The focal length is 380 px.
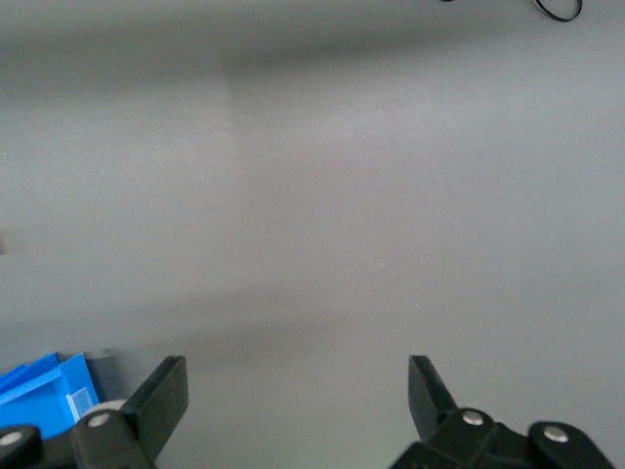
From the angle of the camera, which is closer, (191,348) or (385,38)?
(385,38)

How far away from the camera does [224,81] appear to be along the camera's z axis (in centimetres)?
55.3

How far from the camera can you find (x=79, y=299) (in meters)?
0.61

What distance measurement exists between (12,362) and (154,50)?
0.56m

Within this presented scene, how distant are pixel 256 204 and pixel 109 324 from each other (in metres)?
0.32

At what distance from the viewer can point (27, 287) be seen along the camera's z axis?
0.61 m

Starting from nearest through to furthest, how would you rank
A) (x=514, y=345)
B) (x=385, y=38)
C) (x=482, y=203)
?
(x=385, y=38), (x=482, y=203), (x=514, y=345)

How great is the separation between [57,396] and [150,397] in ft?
2.23

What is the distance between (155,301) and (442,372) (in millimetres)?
490

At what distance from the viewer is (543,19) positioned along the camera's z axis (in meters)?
0.54

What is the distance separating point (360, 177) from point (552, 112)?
0.30 m

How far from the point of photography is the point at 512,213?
1.925 ft

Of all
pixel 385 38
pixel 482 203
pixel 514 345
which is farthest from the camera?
pixel 514 345

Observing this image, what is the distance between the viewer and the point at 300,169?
0.57 m

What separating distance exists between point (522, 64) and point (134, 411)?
641 millimetres

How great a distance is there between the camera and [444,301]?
2.005ft

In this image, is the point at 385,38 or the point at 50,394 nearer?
the point at 385,38

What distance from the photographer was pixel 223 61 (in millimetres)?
548

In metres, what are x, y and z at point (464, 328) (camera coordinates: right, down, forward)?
(0.246, 0.153, 0.620)

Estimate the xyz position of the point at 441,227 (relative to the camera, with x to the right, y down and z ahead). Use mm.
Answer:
(198, -14, 590)

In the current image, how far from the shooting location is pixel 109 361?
0.63 meters

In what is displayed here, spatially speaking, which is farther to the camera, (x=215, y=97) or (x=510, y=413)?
(x=510, y=413)

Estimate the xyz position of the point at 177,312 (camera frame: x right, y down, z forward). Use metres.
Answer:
(-0.225, 0.124, 0.614)
